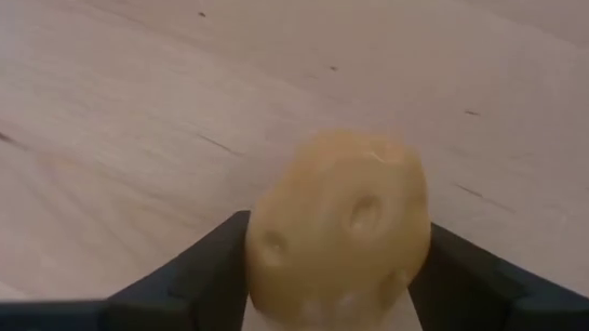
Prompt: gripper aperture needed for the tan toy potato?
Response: 0.058 metres

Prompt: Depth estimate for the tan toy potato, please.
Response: 0.085 metres

